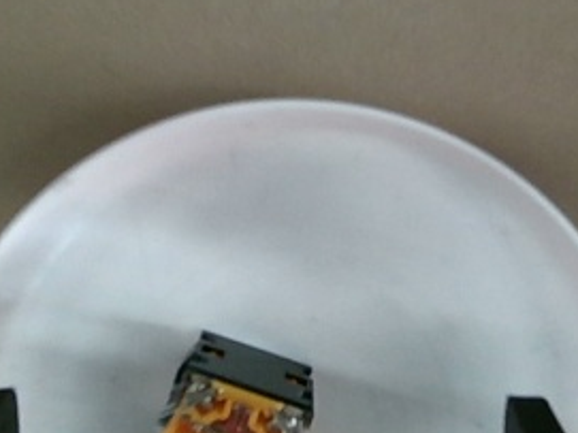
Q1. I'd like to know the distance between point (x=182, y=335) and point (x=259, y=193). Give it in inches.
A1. 1.7 in

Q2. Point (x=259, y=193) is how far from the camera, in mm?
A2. 214 mm

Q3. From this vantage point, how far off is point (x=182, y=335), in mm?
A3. 225 mm

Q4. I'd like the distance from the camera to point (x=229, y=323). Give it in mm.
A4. 224 mm

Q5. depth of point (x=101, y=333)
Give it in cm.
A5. 22.4 cm

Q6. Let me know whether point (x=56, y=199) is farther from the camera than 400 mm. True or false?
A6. false

